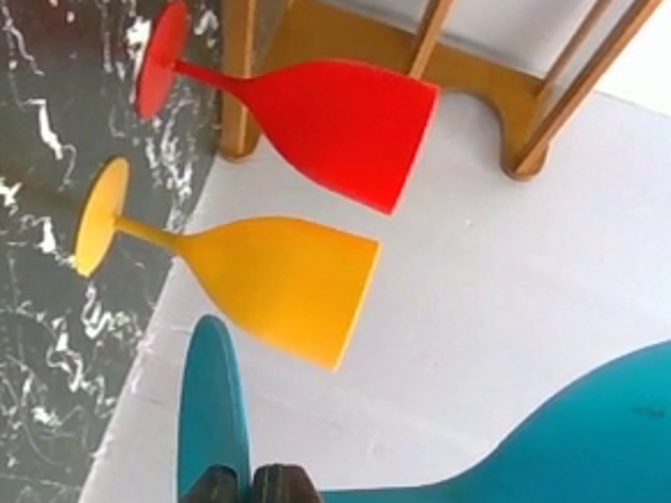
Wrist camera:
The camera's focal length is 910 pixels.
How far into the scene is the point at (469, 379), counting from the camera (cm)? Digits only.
86.8
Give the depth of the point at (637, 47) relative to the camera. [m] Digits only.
0.870
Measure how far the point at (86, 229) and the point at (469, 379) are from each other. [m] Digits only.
0.454
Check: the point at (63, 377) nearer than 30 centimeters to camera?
No
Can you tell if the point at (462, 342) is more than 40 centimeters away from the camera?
Yes
